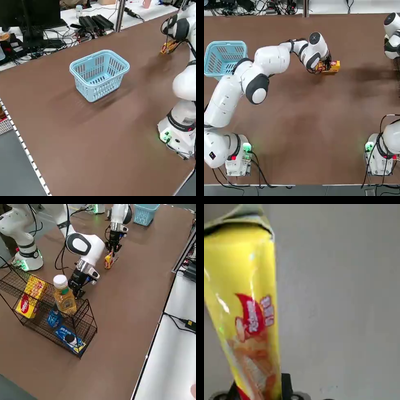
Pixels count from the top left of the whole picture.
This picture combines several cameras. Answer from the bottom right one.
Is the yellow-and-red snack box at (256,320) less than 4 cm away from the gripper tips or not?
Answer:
No
